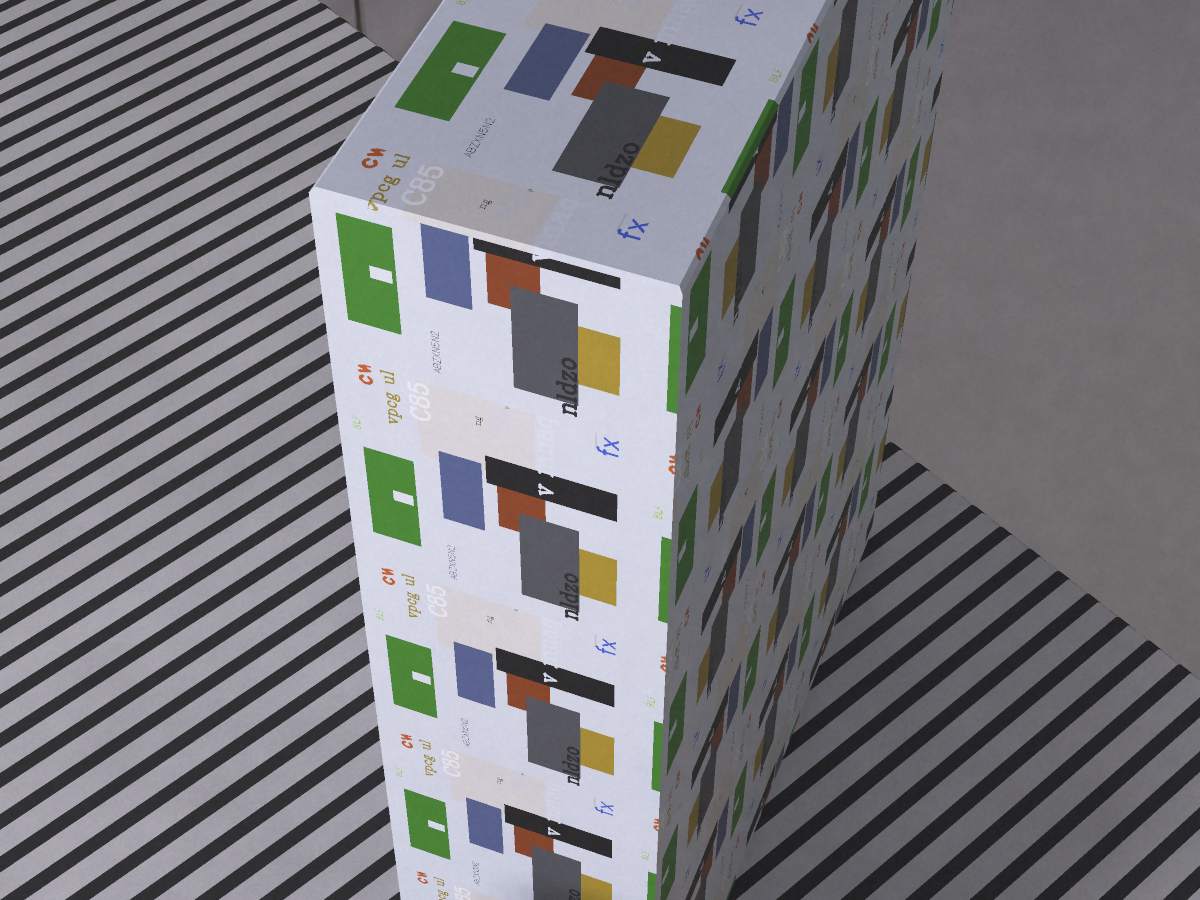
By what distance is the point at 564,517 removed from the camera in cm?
36.6

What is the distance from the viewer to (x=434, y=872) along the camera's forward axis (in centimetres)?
47.7

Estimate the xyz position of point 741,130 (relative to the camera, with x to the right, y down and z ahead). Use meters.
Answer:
(0.022, -0.050, 0.340)

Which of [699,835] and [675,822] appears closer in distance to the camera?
[675,822]

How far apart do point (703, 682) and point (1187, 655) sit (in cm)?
107.6

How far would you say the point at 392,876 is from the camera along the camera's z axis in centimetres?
56.8

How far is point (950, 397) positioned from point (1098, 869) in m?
1.036

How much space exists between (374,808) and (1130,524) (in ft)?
3.358

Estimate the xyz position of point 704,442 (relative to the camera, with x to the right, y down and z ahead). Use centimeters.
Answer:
(1.7, -0.1, 36.4)

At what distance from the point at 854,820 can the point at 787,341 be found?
0.207 meters

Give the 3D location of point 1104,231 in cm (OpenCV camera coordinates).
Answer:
(39.3, -17.0, 170.3)

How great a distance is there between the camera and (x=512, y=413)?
0.351m

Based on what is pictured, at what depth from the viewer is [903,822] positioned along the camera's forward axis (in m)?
0.579

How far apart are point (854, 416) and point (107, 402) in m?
0.257

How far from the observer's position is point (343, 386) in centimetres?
36.3

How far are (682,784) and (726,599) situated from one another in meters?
0.041

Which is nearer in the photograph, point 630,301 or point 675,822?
point 630,301

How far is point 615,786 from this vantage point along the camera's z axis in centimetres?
42.3

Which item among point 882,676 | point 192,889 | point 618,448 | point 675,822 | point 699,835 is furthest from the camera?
point 882,676

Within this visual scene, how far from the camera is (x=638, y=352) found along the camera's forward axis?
1.081 feet

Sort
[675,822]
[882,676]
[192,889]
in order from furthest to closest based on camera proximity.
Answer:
[882,676]
[192,889]
[675,822]

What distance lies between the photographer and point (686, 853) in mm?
473
